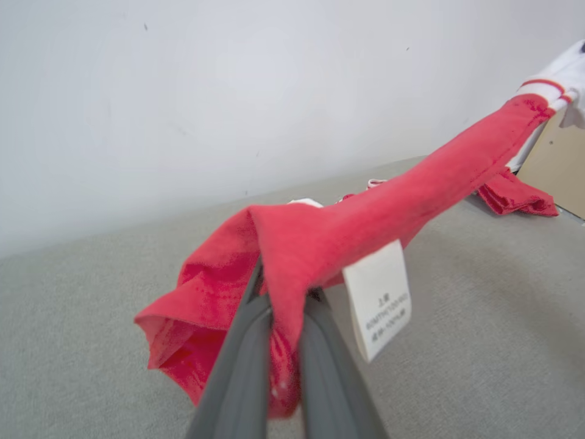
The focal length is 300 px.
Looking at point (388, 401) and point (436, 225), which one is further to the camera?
point (436, 225)

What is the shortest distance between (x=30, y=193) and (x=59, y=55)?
0.237 meters

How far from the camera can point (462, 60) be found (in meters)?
0.812

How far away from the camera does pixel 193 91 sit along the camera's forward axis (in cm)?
51.7

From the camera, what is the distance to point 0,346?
279mm

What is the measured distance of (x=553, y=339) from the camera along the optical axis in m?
0.355

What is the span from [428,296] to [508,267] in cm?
14.8

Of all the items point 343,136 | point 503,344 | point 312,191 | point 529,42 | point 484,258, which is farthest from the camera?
point 529,42

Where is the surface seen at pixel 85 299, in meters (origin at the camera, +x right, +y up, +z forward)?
(-0.239, -0.092, 0.331)

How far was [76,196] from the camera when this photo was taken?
0.515 meters

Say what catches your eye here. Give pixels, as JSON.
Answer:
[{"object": "red cloth", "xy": [337, 238]}]

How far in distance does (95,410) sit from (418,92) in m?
0.898

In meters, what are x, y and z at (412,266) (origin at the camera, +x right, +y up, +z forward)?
(0.163, -0.063, 0.419)

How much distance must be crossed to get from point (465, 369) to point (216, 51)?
0.574m

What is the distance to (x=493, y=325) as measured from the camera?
362mm

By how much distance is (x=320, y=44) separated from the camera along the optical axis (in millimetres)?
587

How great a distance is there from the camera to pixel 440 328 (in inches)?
13.84

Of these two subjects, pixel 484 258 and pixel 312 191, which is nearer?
pixel 484 258
